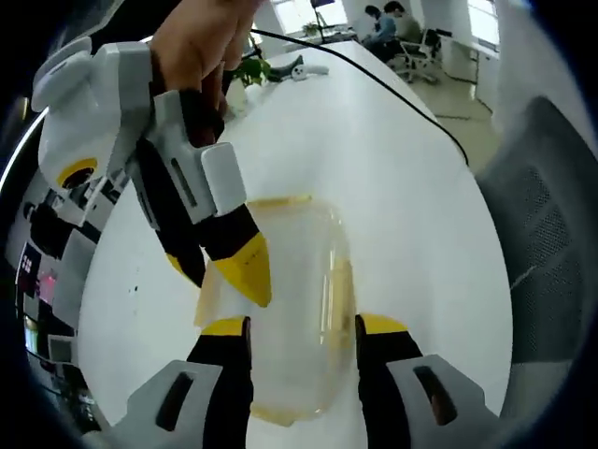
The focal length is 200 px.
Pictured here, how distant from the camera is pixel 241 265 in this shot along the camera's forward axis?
0.100 meters

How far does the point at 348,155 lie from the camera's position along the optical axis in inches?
11.26

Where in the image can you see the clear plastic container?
(294, 271)

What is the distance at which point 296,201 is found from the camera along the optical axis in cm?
26.6

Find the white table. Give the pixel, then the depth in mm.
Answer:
[391, 169], 250 mm

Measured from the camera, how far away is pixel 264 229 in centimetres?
25.8

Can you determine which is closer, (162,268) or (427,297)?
(427,297)

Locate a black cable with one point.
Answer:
(391, 92)

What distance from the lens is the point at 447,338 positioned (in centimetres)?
13.0

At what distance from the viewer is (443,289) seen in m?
0.156

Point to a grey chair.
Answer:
[550,234]

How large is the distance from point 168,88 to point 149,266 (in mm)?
370

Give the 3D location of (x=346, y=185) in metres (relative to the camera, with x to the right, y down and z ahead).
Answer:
(0.056, -0.053, 0.257)

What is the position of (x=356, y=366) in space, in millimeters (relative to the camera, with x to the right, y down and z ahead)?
(48, 130, 146)

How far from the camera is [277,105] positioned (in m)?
0.474

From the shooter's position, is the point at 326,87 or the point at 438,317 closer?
the point at 438,317

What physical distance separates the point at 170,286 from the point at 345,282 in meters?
0.267

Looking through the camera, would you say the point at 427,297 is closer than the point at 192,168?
No

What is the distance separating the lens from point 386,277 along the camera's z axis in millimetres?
183

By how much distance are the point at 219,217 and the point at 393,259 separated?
0.565 ft

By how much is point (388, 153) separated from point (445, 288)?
206 mm
